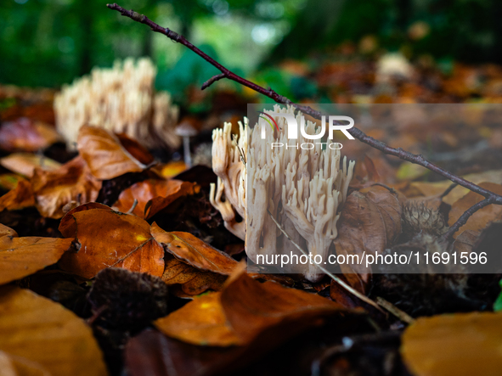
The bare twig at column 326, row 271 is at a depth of 21.0 cm.
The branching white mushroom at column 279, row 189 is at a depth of 22.7 cm.
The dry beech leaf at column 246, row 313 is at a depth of 17.5 cm.
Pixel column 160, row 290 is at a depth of 20.2 cm.
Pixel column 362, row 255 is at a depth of 21.9 cm.
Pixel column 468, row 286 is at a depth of 20.4 cm.
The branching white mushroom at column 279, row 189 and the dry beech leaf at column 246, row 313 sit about 7.3 cm from each other.
